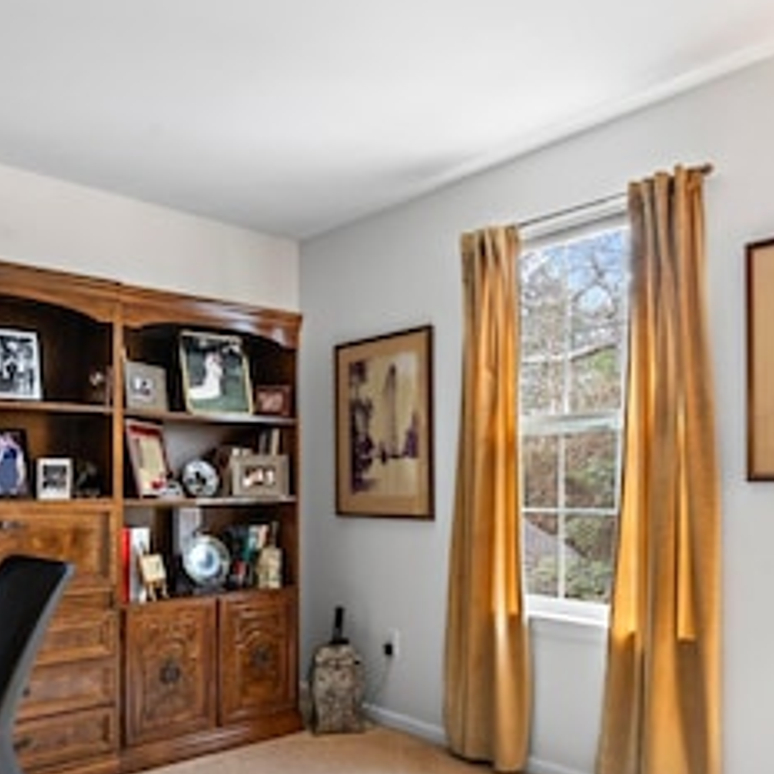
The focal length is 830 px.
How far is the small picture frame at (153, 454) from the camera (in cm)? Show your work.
Edge pixels: (141, 421), (160, 498)
Physical size ≈ 33.1 cm
Size in the image = √((160 − 141)² + (498 − 421)²) = 79 px
Distance = focal length × physical size / size in the image = 830 × 33.1 / 79 = 347.8 cm
